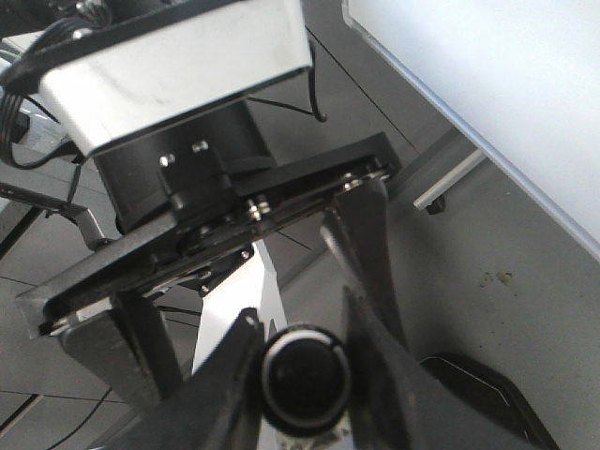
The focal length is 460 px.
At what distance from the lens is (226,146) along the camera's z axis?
17.2cm

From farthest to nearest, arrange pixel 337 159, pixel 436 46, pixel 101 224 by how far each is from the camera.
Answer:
1. pixel 436 46
2. pixel 101 224
3. pixel 337 159

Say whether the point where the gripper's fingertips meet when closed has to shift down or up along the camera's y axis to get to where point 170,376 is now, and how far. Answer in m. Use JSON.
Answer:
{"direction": "down", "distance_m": 0.038}

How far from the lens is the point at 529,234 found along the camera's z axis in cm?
105.3

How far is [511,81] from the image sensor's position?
415 mm

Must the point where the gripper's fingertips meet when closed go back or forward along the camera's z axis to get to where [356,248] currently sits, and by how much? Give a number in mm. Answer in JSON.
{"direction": "forward", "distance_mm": 80}

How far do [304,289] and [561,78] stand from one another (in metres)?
1.059

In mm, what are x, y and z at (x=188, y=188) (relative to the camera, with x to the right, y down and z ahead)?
(-37, -9, 158)

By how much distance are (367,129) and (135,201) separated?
982 mm

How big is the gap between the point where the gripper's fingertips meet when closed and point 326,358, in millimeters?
19

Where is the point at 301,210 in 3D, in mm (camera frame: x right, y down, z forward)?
(2, -2, 201)

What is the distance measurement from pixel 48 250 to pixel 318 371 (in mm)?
1020

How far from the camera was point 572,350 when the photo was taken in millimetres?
921

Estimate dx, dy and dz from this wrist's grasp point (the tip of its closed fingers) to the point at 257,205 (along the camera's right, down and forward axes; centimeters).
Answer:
(-1.9, -3.5, 6.5)

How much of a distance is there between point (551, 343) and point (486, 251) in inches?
9.56

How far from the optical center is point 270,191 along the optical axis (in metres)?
0.184

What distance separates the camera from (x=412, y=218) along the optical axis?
1.248m

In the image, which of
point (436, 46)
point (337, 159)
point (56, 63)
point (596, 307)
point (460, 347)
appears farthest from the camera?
point (460, 347)

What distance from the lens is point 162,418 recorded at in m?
0.069

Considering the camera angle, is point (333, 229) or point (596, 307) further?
point (596, 307)

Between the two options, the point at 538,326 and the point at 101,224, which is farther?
the point at 538,326

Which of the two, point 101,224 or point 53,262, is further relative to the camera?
point 53,262

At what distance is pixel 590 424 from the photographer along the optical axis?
2.816 ft

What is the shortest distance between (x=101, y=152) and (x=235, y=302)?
0.439 m

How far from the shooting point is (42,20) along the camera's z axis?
23.0 cm

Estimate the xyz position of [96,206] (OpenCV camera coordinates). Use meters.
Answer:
(-0.191, -0.007, 0.441)

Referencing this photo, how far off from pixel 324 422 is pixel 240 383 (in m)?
0.024
